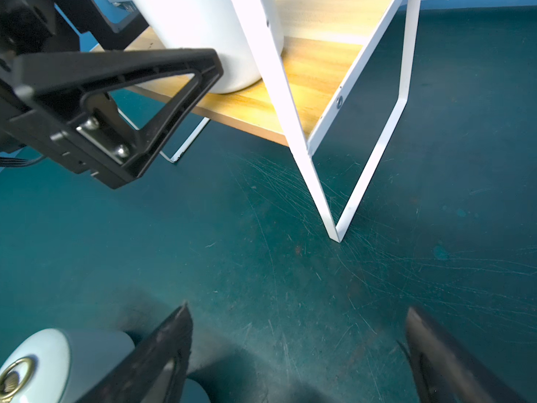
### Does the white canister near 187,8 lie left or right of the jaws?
Left.

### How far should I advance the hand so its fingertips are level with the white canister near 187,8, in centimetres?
8.9 cm.

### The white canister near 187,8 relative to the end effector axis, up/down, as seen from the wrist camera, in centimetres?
Up by 10.8 cm.

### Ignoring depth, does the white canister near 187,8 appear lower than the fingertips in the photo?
No.

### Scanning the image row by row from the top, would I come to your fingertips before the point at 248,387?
Yes.

